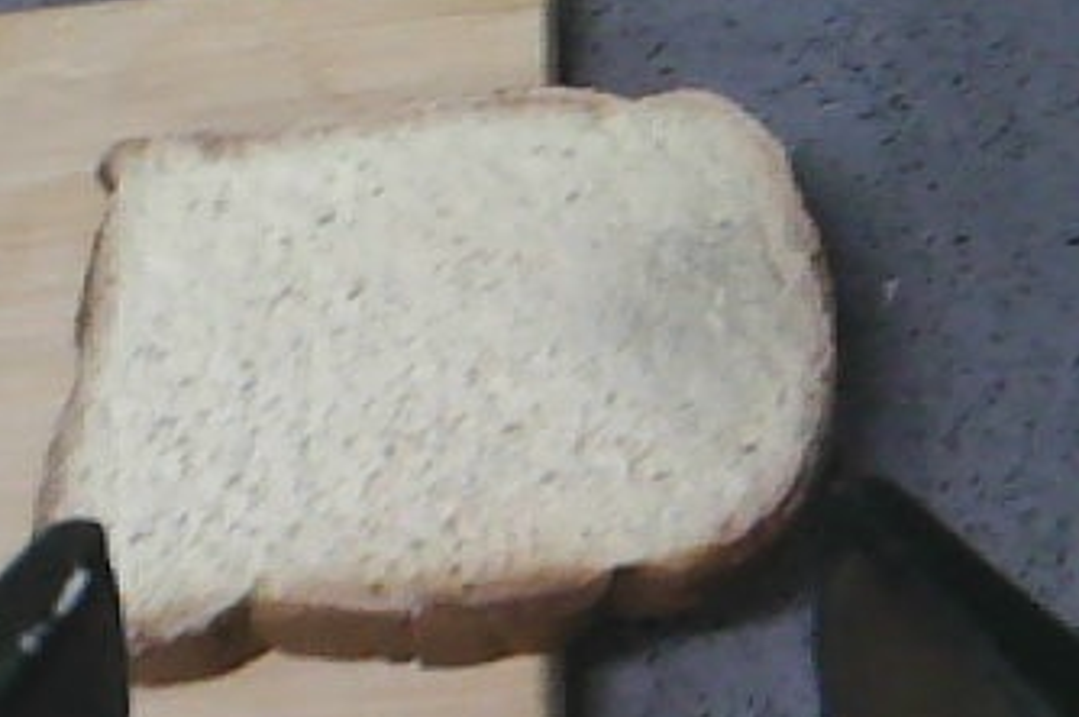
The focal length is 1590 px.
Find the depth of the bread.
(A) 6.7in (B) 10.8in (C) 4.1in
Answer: (B)
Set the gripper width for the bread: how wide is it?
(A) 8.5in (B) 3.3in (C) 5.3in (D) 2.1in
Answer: (C)
